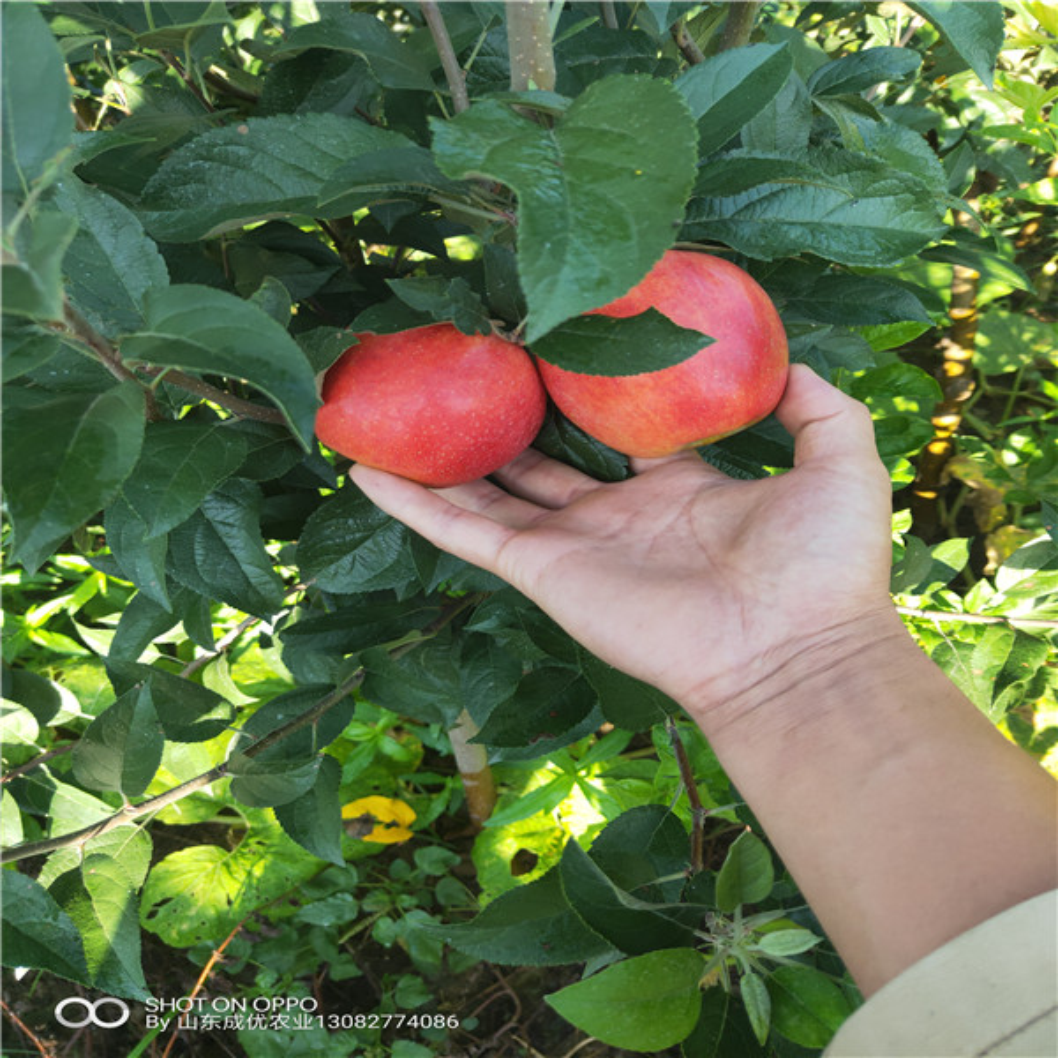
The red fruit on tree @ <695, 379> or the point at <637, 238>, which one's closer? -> The point at <637, 238>
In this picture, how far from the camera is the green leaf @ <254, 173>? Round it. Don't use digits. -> Forty-four centimetres
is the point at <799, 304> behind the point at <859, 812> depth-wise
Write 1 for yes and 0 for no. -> 1
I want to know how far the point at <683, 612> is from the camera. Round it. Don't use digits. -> Fifty-one centimetres
